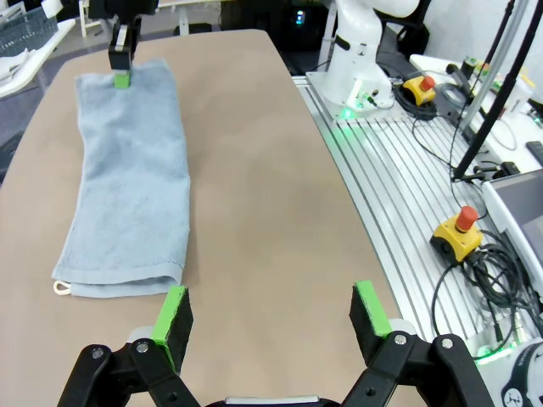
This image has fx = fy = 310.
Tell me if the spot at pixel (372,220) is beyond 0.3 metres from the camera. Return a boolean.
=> True
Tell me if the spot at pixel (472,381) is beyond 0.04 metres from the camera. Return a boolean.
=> True
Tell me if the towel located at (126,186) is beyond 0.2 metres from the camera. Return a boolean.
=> True
